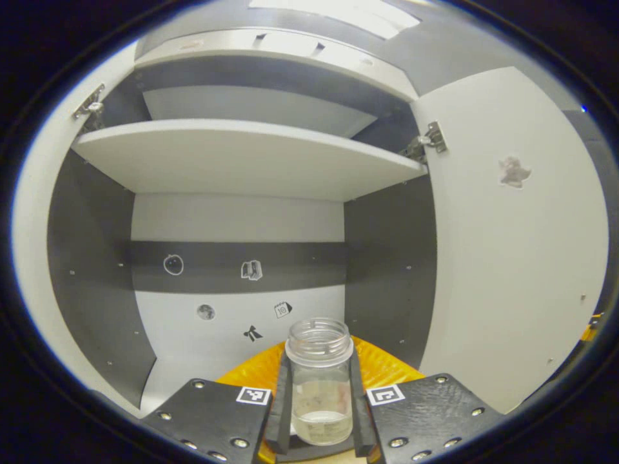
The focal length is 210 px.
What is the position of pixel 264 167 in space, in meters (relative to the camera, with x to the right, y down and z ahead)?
(-0.066, -0.107, 0.282)

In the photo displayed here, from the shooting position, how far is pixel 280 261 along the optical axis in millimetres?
446

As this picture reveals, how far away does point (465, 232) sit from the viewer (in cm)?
21.3

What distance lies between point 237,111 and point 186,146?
0.700 feet

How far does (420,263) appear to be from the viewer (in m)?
0.292

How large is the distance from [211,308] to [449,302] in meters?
0.437

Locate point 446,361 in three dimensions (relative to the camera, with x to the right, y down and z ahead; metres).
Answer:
(0.204, 0.221, 0.196)

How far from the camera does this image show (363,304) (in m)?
0.430

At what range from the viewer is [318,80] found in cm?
24.7

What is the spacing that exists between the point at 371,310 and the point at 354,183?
0.300 meters

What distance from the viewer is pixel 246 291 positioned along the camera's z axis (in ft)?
1.337

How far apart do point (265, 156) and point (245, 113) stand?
0.675ft

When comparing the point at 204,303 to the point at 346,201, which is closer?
the point at 204,303

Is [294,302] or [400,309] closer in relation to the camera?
[400,309]

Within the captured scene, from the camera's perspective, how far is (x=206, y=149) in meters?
0.209

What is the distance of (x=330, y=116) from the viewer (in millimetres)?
368

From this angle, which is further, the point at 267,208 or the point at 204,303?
the point at 267,208

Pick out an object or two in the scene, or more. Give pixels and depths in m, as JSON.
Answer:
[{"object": "bottle", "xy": [319, 381], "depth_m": 0.084}, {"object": "open cabinet", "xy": [241, 219], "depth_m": 0.422}]
